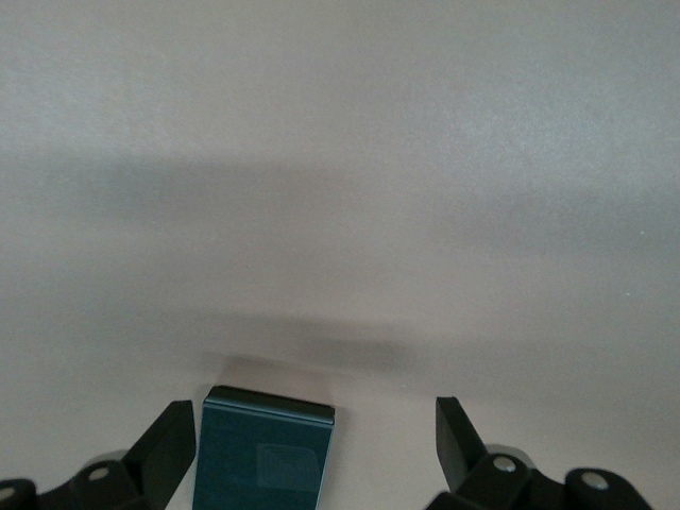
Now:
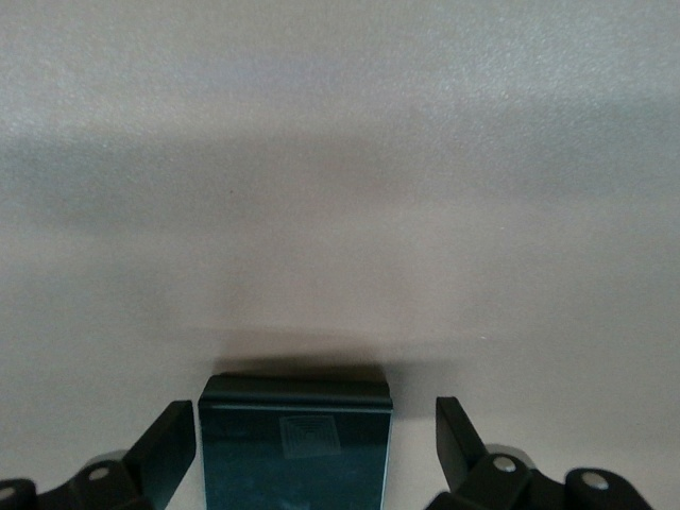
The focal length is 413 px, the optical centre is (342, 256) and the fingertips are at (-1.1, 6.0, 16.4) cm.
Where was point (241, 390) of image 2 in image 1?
[238, 399]
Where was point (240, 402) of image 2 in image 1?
[236, 407]
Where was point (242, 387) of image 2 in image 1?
[239, 397]
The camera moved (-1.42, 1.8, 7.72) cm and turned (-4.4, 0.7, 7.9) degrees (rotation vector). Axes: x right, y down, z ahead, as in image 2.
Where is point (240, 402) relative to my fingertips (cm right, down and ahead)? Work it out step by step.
In image 1: (236, 407)
Lens distortion: small
With the camera's turn undone = (236, 407) rotated by (4.4, -0.7, -7.9) degrees = (253, 385)
Shift in y = 385 - 402 = -17 px
Pixels from centre = 385 - 256 = 129 px
Depth = (focal length * move down - pixels from centre * move ahead) / shift = (413 * 1.8 - 129 * 7.72) / (-17) = (743.4 - 995.88) / (-17) = -252.48 / (-17) = 14.9 cm
Right of the camera = (x - centre x) * depth / focal length = (240 - 342) * 14.9 / 413 = -3.7 cm
Down from the camera = (y - centre y) * depth / focal length = (402 - 256) * 14.9 / 413 = 5.3 cm
From the fingertips = (right, down, depth) - fingertips = (-3.7, 5.3, 14.9) - (-1.1, 6.0, 16.4) = (-2.6, -0.7, -1.5) cm
Between the fingers? maybe
